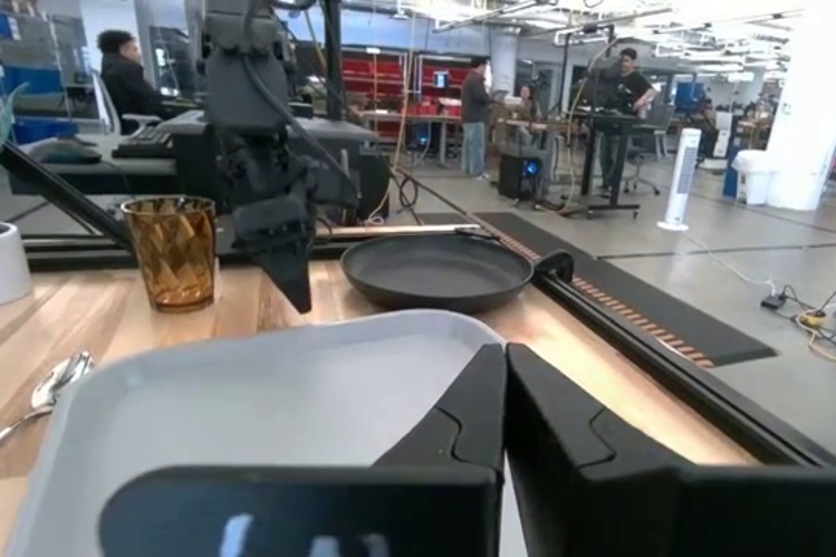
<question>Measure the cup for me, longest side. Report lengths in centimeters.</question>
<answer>roughly 13.1 centimeters</answer>
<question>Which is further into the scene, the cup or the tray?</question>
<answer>the cup</answer>
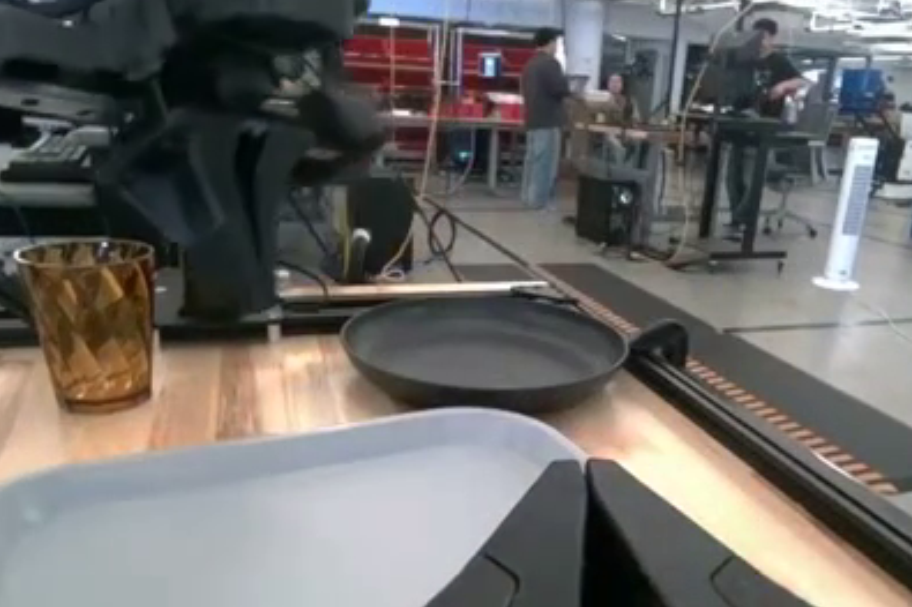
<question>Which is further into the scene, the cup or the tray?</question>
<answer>the cup</answer>
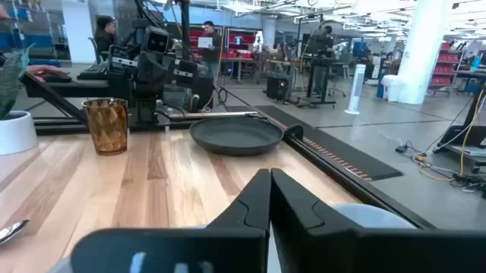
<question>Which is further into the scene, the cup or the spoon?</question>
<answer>the cup</answer>
